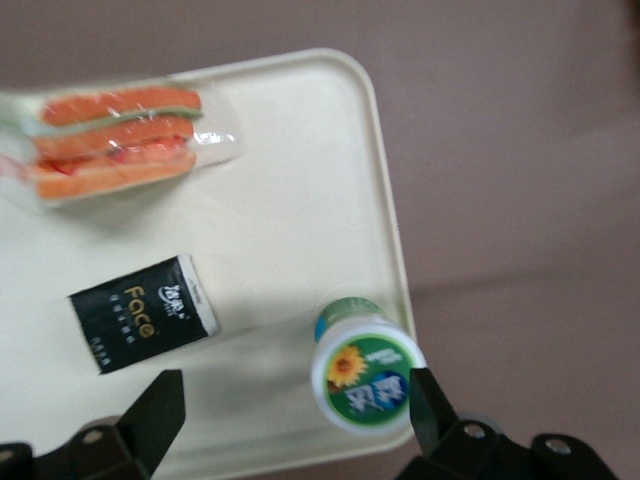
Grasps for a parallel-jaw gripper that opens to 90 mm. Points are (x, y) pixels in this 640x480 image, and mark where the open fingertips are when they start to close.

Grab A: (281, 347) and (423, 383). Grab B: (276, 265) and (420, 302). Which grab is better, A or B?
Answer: A

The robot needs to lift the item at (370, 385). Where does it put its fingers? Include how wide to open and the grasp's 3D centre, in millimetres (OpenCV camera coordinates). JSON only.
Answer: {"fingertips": [[294, 375], [427, 337]], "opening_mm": 78, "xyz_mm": [21, 65, 216]}

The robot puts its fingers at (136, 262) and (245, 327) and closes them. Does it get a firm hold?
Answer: No

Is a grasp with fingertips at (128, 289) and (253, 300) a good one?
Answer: No

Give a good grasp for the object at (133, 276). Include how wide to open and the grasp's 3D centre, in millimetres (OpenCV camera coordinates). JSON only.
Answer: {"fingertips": [[132, 255], [174, 361]], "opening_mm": 75, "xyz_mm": [-113, 45, 254]}

